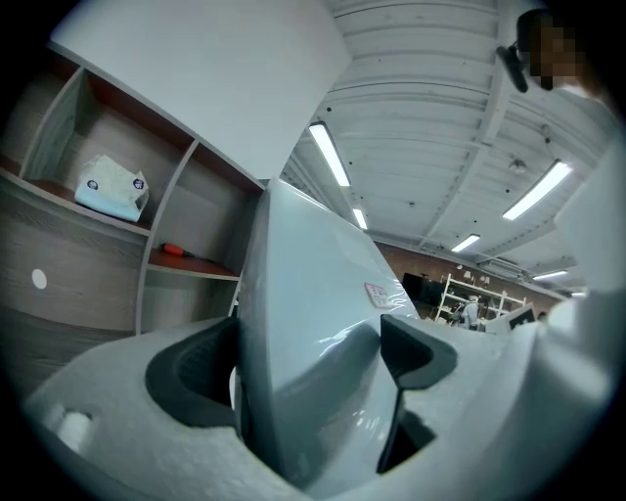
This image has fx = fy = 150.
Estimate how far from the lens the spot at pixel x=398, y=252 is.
approximately 443.9 cm

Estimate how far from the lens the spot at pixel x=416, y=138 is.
approximately 132.6 cm

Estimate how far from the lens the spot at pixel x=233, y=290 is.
approximately 41.3 cm

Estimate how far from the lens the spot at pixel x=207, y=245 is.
approximately 42.0 cm

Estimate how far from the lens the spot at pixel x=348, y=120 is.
approximately 149.3 cm

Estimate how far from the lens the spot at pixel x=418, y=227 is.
approximately 342.9 cm

